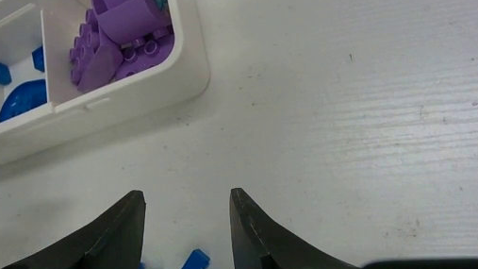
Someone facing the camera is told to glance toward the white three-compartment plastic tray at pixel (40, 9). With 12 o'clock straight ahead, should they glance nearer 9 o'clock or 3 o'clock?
3 o'clock
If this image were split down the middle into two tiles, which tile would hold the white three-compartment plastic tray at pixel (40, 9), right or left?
left
